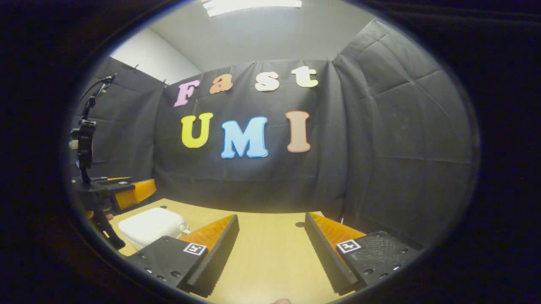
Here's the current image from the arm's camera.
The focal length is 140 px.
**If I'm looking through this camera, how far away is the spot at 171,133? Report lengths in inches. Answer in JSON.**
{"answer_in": 36.9}

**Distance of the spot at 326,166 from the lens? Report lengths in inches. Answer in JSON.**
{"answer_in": 32.4}

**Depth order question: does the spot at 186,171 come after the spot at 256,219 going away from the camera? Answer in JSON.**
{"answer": true}

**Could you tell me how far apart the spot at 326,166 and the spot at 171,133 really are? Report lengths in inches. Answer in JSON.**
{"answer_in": 50.4}

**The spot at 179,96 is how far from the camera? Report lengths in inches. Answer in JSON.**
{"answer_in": 38.0}

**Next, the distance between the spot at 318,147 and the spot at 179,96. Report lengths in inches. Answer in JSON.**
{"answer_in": 53.3}

